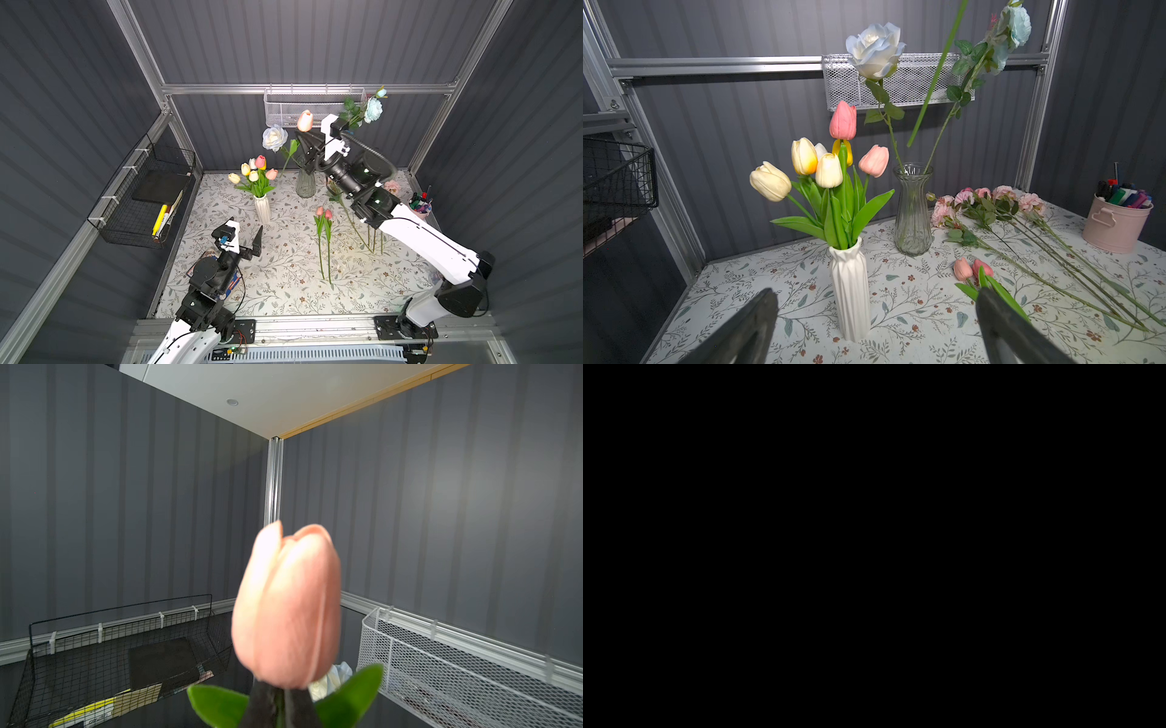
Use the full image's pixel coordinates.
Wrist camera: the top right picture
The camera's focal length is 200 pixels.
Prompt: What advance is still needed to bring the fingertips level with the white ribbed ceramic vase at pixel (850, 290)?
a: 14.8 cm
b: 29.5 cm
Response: a

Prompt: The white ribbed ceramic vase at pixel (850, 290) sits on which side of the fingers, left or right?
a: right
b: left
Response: b

